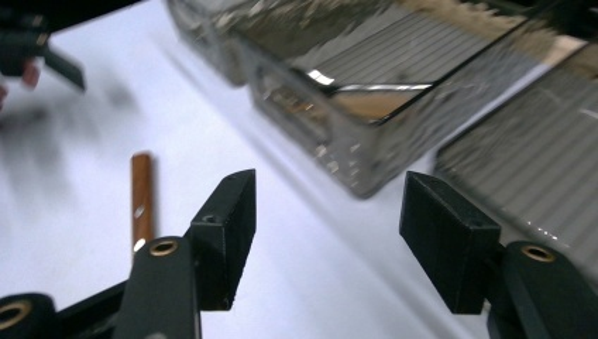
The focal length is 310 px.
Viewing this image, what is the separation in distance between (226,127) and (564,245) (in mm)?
259

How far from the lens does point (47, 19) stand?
0.446 meters

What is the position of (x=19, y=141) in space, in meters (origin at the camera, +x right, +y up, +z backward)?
(-0.276, 0.027, -0.301)

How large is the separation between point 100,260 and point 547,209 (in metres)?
0.304

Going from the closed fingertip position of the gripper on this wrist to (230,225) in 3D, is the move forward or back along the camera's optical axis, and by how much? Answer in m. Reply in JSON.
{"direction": "back", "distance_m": 0.039}

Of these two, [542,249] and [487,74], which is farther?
[487,74]

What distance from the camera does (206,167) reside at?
0.829 feet

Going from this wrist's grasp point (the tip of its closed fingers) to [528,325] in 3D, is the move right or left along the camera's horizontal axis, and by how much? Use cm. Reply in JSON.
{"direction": "right", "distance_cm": 3.0}

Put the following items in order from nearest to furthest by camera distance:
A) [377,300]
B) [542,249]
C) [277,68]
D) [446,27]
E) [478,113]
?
[542,249]
[377,300]
[277,68]
[478,113]
[446,27]

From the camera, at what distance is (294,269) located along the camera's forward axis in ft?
0.638

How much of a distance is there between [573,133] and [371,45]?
0.633 ft

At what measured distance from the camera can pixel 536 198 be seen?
0.204 metres

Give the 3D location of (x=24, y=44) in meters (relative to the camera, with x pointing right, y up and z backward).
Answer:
(-0.228, 0.104, -0.254)

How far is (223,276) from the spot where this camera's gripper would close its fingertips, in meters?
0.052

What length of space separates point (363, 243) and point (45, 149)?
0.306m

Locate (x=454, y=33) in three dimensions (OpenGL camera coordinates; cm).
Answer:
(16.6, 14.4, -32.3)

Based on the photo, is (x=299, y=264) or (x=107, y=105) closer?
(x=299, y=264)

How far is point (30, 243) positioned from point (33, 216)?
2.6cm

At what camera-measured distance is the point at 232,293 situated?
7.6 cm

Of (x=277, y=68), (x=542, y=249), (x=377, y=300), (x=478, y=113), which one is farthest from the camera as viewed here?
(x=478, y=113)

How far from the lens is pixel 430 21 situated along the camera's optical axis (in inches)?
13.50

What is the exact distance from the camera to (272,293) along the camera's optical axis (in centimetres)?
18.7

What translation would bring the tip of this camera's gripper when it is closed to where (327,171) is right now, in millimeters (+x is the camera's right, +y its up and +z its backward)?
(13, 5, -120)

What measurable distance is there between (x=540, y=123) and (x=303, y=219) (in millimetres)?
201

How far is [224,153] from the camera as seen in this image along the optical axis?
0.852ft

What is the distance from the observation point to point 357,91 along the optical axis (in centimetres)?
28.5
